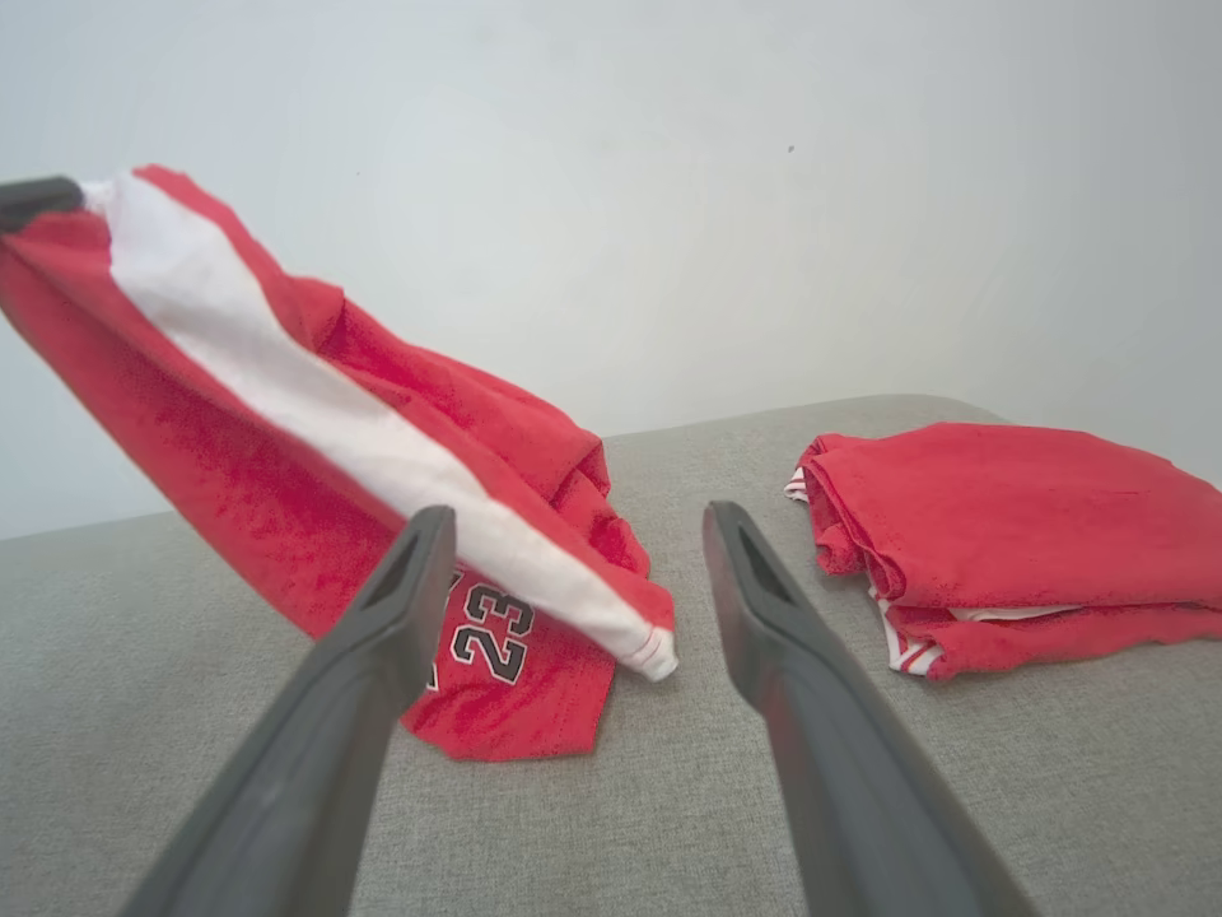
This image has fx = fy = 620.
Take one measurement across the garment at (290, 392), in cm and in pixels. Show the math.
True size ~ 26.1 cm
Opposite edges: (85, 210), (610, 678)
Size in the image = sqrt((610 - 85)**2 + (678 - 210)**2) = 703 px
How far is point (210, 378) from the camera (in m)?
0.19
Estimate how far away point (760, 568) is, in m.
0.10
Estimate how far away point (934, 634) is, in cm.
24.8
